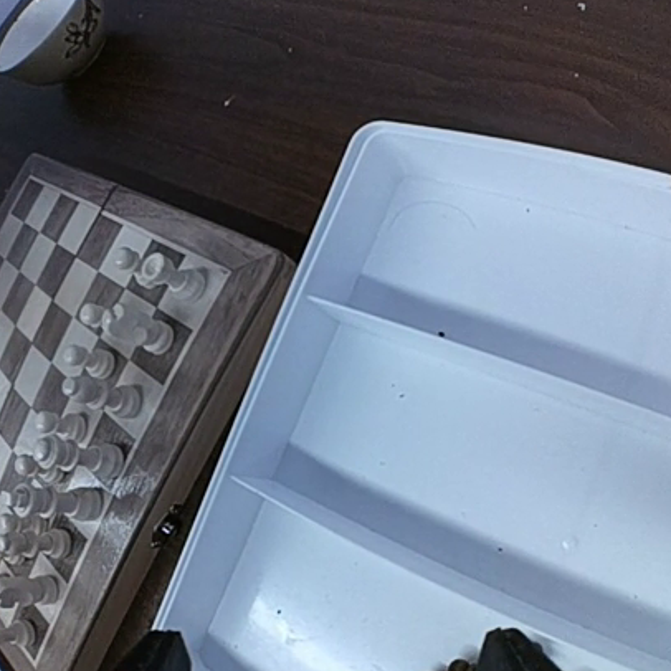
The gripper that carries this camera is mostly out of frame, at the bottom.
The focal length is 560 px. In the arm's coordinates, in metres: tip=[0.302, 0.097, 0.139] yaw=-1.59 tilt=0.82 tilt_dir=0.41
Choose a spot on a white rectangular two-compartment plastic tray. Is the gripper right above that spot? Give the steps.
White rectangular two-compartment plastic tray: pixel (544, 402)
Where the gripper would land: (459, 596)
Offset right in the image: about 0.036 m
Offset up in the image: about 0.072 m
Image right, in the arm's axes = (cos(yaw), sin(yaw)) = (cos(-1.59), sin(-1.59)) = (-0.019, -1.000)
Image up, in the arm's axes = (-sin(yaw), cos(yaw)) = (1.000, -0.019)
Move = offset right * image right + offset up * image up = 0.036 * (-0.019, -1.000) + 0.072 * (1.000, -0.019) = (0.071, -0.037) m
New position = tip + move = (0.302, 0.097) + (0.071, -0.037) = (0.373, 0.060) m
Length of the move = sqrt(0.071^2 + (-0.037)^2) = 0.080 m
Lined up (within 0.02 m)? 0.080 >= 0.02, so no
